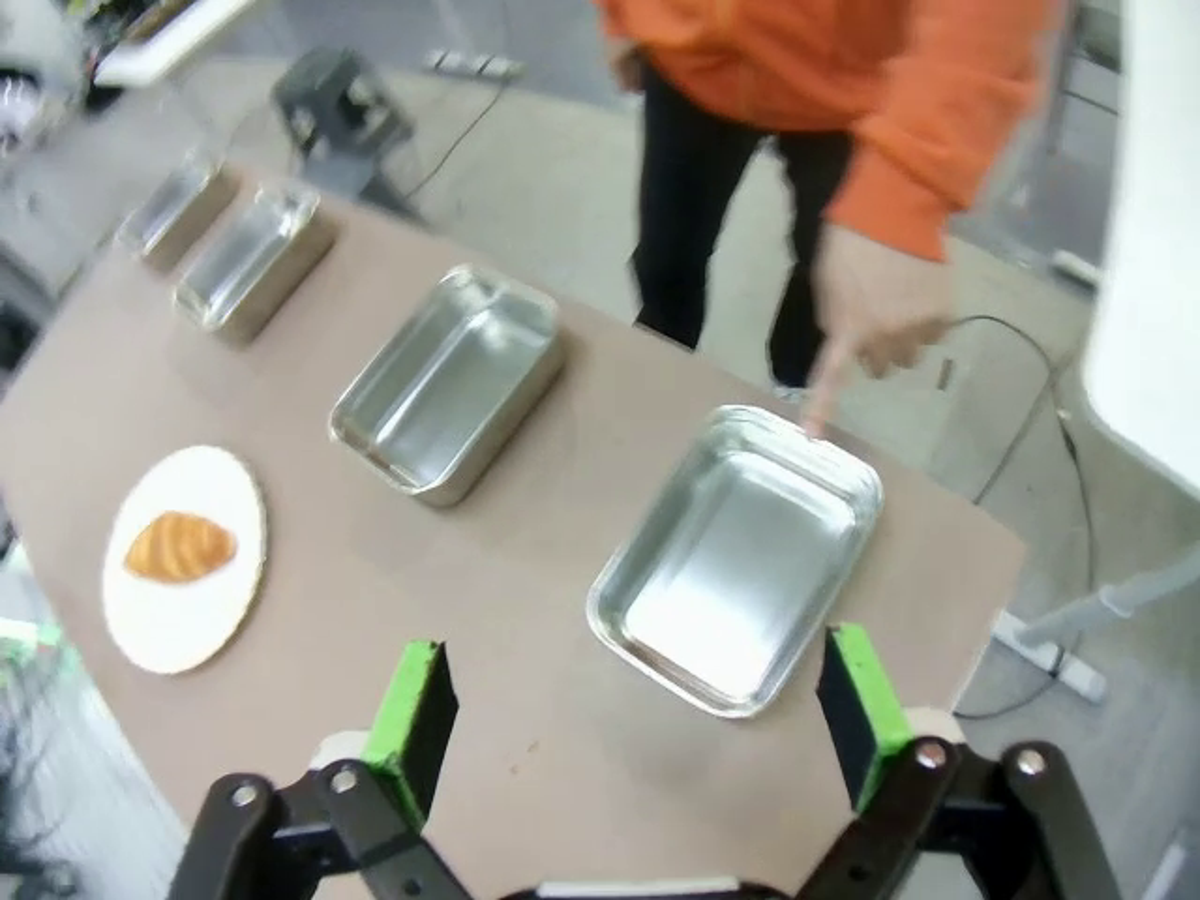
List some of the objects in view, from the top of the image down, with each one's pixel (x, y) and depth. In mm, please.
white power strip: [445, 62]; 2288 mm
rectangular metal tray: [199, 190]; 728 mm
white power strip: [1062, 261]; 1427 mm
rectangular metal tray: [254, 265]; 701 mm
rectangular metal tray: [443, 396]; 565 mm
croissant: [177, 548]; 514 mm
rectangular metal tray: [743, 555]; 461 mm
white plate: [165, 630]; 519 mm
white power strip: [1075, 674]; 1051 mm

